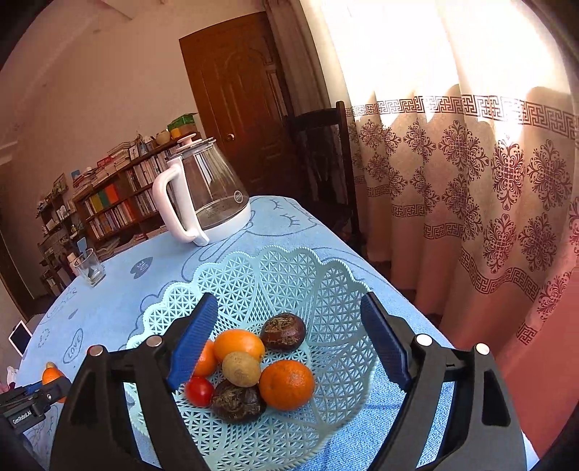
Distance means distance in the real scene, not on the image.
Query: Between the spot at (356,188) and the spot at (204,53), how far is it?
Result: Approximately 178.3 cm.
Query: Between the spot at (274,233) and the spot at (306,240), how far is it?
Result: Approximately 6.6 cm.
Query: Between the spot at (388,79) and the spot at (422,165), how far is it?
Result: Approximately 33.0 cm.
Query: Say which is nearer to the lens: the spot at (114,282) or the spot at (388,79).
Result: the spot at (114,282)
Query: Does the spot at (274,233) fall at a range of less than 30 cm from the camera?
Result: no
